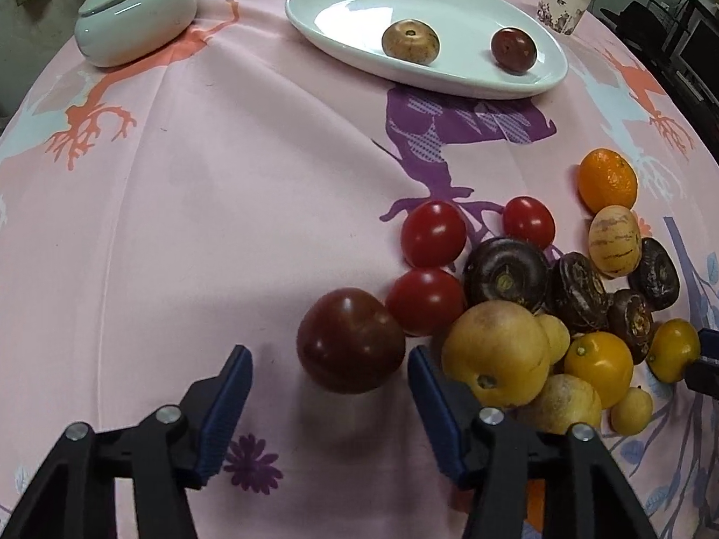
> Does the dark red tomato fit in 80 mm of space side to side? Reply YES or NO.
YES.
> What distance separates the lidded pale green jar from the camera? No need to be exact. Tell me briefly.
200 mm.
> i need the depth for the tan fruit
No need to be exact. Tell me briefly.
Maybe 184 mm.
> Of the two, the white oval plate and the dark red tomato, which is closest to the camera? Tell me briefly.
The dark red tomato, I think.
